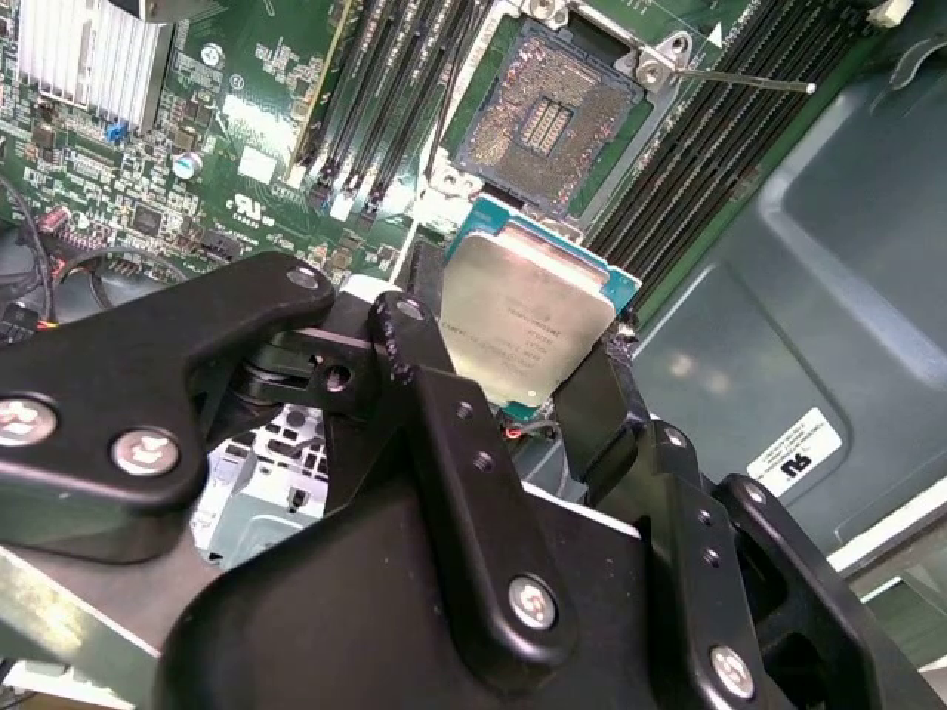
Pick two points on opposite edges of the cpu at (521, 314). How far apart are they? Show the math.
Real size ≈ 4.2 cm
Opposite edges: (445, 271), (587, 352)
Size in pixels = sqrt((587 - 445)^2 + (352 - 271)^2) = 163 px
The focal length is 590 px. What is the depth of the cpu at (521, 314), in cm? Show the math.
Distance = focal length * real size / size in pixels = 590 * 4.2 / 163 = 15.2 cm
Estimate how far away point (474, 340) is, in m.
0.149
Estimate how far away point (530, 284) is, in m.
0.139
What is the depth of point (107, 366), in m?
0.067
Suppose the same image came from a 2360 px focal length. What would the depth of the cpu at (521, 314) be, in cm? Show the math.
Distance = focal length * real size / size in pixels = 2360 * 4.2 / 163 = 60.8 cm
